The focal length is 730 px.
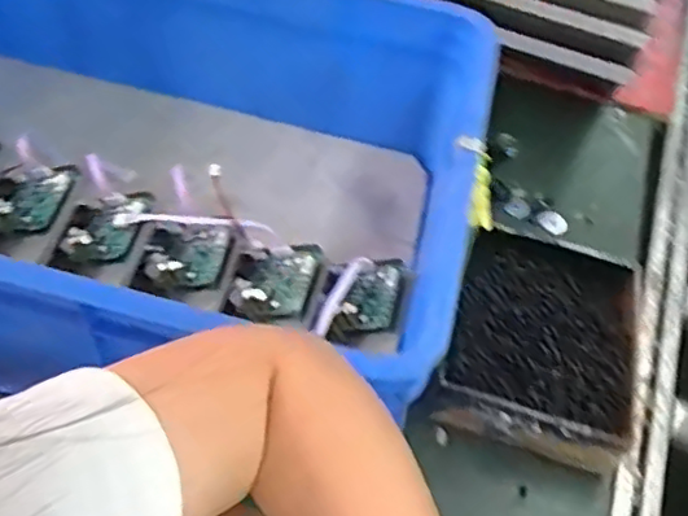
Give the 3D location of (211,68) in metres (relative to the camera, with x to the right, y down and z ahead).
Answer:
(-0.156, -0.224, 0.860)

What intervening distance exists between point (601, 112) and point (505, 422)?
0.491m

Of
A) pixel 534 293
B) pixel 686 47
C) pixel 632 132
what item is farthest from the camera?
pixel 686 47

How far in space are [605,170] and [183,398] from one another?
2.261 ft

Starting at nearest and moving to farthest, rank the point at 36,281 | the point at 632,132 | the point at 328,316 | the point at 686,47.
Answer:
the point at 36,281
the point at 328,316
the point at 632,132
the point at 686,47

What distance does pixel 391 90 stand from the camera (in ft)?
2.619

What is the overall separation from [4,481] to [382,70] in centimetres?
64.0

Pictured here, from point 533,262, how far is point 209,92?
0.441m

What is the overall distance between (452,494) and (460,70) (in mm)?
423

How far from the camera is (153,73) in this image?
88.0 centimetres

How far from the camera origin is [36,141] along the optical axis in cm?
79.8

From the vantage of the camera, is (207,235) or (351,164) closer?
(207,235)

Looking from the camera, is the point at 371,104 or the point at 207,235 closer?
the point at 207,235

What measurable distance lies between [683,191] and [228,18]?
56.2 centimetres

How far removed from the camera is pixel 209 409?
33.5 centimetres

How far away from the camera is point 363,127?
0.846m

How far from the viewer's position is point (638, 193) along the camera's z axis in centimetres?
85.7

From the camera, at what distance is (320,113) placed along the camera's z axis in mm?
859

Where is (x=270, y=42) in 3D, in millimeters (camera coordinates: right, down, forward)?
(-81, -238, 805)

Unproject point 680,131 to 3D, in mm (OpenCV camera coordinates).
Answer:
(435, -163, 944)

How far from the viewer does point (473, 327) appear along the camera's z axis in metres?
0.669

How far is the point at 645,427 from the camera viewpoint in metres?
0.678
